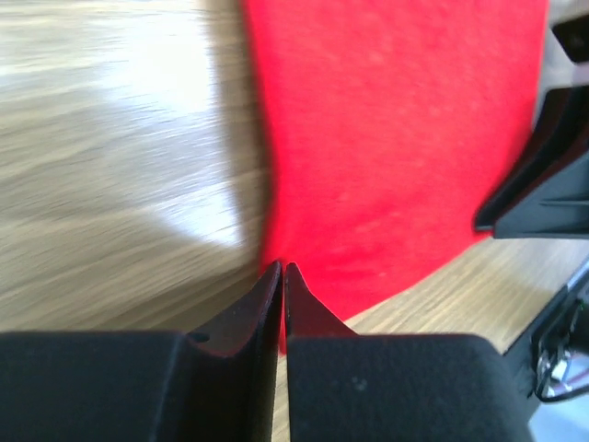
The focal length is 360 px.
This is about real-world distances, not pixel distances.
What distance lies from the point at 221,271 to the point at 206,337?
67mm

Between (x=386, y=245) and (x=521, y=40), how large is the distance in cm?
17.4

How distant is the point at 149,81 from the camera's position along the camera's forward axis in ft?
0.374

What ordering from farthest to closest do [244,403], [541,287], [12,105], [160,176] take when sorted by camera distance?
1. [541,287]
2. [160,176]
3. [12,105]
4. [244,403]

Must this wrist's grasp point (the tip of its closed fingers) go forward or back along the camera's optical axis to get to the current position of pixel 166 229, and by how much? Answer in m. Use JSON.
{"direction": "back", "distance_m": 0.024}

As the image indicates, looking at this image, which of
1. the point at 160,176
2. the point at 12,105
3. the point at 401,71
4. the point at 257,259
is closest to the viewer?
the point at 12,105

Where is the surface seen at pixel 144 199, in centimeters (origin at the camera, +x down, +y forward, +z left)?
(-0.9, 11.9, 5.0)

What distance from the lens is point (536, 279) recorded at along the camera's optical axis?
0.365 meters

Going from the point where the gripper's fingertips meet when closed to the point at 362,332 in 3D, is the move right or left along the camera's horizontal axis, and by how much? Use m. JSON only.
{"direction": "right", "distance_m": 0.044}

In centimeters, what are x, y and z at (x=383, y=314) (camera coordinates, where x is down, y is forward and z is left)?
(5.2, 21.1, -5.1)

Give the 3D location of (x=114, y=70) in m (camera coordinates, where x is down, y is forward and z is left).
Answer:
(-0.047, 0.107, 0.055)

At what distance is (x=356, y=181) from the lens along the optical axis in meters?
0.173

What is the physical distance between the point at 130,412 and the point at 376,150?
0.167 meters

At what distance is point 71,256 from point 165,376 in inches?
3.74

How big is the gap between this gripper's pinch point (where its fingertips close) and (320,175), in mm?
45

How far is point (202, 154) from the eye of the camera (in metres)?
0.128

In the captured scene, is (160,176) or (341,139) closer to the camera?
(160,176)

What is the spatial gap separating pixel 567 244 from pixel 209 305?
0.438 m

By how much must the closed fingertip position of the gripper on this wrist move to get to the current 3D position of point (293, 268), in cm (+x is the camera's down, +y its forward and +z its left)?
(-0.3, -1.3, -0.5)

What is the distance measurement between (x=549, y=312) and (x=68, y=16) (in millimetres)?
491

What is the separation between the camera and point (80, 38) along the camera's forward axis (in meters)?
0.101

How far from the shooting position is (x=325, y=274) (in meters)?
0.172

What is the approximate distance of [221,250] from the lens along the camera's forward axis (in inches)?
5.49

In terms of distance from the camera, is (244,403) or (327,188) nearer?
(244,403)

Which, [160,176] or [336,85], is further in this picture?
[336,85]

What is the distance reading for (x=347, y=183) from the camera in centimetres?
17.0

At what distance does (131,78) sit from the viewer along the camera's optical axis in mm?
110
